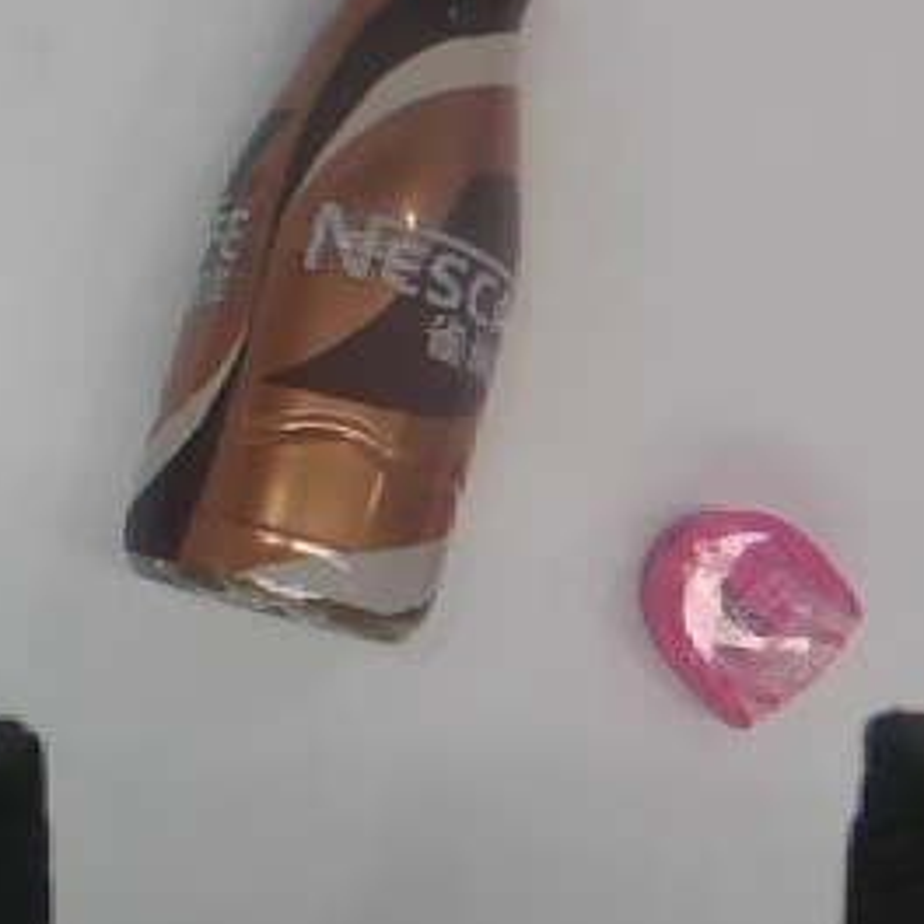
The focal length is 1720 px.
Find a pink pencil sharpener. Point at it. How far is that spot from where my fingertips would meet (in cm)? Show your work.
Where the fingertips would meet: pixel (455, 839), depth ≈ 12.0 cm
Pink pencil sharpener: pixel (754, 614), depth ≈ 34.1 cm
Forward = object depth - fingertip depth = 34.1 - 12.0 = 22.1 cm
Right of the fingertips ≈ 6.3 cm
Down from the fingertips ≈ 1.3 cm
Total distance = sqrt(forward^2 + right^2 + down^2) = sqrt(22.1^2 + 6.3^2 + 1.3^2) = 23.0 cm
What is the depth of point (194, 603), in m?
0.339
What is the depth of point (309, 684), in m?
0.341
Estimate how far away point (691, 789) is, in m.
0.351
